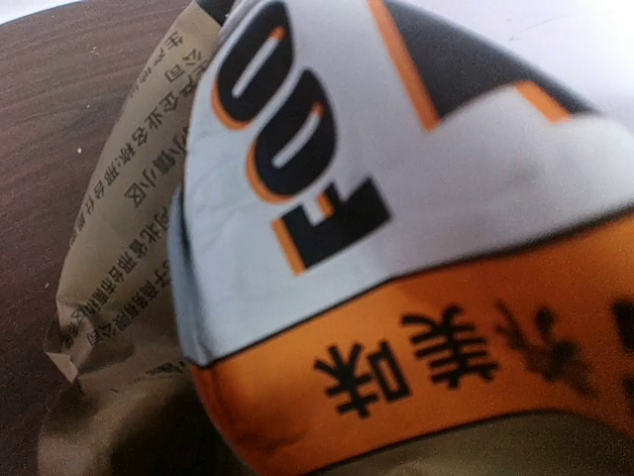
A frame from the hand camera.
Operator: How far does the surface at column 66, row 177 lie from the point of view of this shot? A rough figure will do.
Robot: 198mm
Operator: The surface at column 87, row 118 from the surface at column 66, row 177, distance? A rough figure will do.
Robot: 64mm
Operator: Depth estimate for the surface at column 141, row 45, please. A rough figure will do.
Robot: 285mm
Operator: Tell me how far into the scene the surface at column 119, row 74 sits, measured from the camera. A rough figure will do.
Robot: 256mm
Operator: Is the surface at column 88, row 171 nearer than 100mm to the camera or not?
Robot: no
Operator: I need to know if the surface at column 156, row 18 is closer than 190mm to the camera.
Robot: no
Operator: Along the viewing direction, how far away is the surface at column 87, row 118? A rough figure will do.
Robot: 224mm
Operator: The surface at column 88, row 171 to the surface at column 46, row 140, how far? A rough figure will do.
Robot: 58mm
